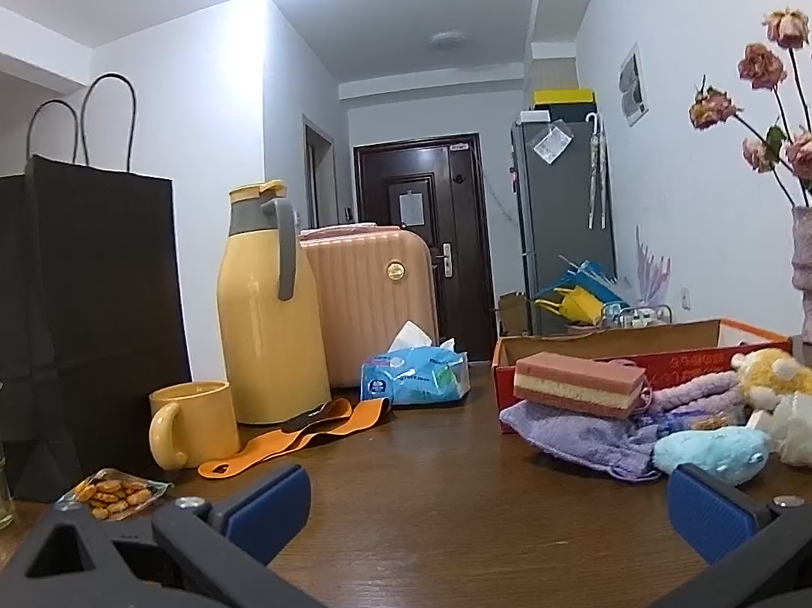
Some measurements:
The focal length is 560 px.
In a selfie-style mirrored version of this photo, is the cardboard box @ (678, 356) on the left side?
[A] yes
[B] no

A

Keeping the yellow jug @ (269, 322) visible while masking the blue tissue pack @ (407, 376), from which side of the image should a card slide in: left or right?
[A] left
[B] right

B

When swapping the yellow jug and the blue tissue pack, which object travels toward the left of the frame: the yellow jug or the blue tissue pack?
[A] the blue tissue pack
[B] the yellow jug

A

